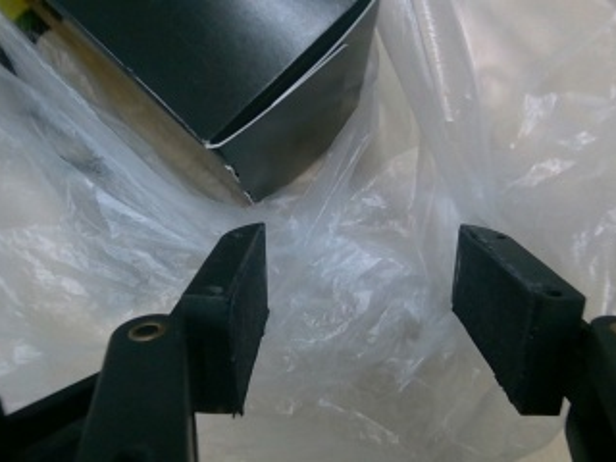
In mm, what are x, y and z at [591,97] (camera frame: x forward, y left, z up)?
(136, -95, 45)

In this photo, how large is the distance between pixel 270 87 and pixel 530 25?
97mm

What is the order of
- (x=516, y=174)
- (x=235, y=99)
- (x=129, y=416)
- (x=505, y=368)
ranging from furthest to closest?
(x=516, y=174), (x=235, y=99), (x=505, y=368), (x=129, y=416)

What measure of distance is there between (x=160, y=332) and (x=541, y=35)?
151 mm

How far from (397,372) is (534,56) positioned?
11.5 cm

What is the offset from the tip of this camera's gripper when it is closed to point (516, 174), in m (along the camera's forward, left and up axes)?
(0.018, -0.053, 0.024)

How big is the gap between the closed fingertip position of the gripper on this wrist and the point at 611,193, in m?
0.088

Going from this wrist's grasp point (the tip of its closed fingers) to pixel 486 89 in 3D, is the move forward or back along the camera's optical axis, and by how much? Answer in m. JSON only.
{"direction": "forward", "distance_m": 0.027}

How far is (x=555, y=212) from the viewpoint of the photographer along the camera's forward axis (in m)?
0.121

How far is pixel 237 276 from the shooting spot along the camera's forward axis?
78 millimetres

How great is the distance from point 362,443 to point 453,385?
3.2 centimetres

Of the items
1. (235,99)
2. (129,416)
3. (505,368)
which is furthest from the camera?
(235,99)

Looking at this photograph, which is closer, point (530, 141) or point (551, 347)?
point (551, 347)

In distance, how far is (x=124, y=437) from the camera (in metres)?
0.048

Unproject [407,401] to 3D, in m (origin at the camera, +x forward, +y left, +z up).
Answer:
(0.124, -0.030, -0.051)

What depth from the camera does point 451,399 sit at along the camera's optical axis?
0.123 metres

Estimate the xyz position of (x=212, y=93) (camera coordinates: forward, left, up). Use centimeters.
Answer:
(10.7, 2.4, 3.5)

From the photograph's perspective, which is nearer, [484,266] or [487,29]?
[484,266]

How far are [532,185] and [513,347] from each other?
0.234ft

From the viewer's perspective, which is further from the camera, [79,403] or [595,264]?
[595,264]

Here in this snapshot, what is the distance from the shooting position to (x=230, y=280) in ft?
0.251

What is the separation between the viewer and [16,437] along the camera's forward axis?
60mm

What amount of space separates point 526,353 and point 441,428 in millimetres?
63

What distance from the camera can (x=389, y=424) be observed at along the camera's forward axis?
0.403 ft

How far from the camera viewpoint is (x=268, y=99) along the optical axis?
0.109 m

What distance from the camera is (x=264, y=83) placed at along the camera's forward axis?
0.108m

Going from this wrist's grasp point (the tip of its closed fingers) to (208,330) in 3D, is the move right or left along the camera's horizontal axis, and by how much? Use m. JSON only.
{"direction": "left", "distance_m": 0.030}
